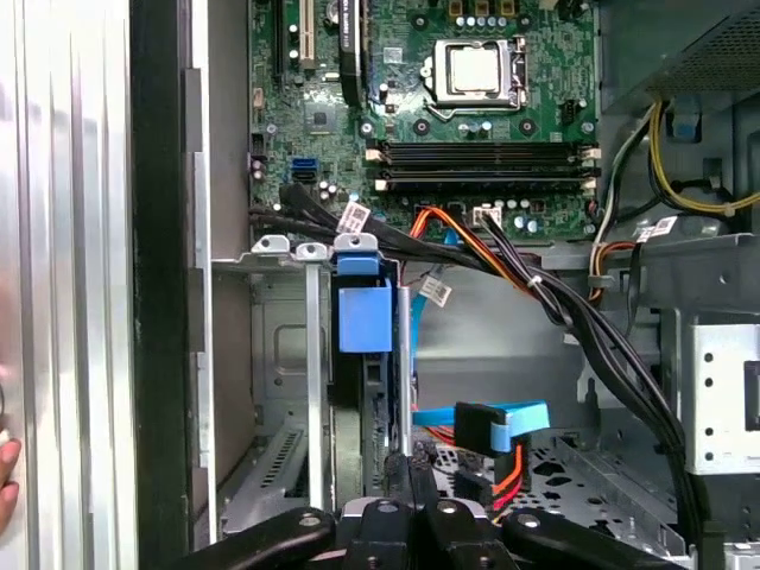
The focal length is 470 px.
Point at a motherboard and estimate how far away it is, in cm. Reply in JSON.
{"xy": [399, 107], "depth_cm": 33.0}
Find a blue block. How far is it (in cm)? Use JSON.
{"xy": [365, 317], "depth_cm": 19.1}
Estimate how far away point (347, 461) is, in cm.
19.5
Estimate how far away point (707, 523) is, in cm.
18.5
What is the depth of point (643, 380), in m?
0.235
